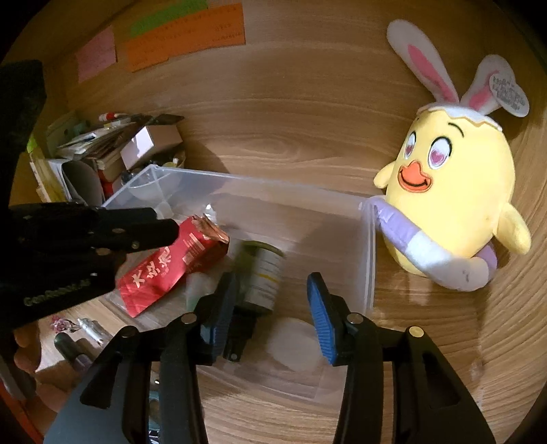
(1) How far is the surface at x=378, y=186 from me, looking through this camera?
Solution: Depth: 0.252 m.
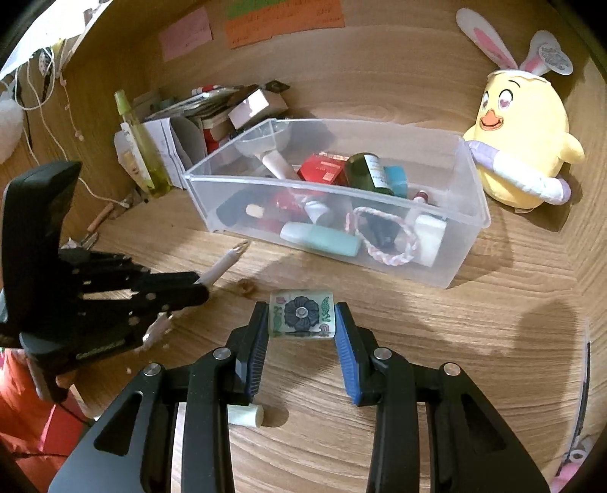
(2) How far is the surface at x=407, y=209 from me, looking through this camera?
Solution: Depth: 0.126 m.
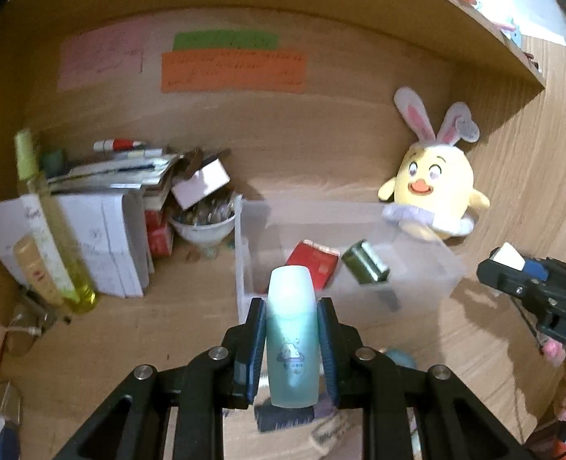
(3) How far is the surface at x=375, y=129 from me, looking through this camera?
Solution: Depth: 0.404 m.
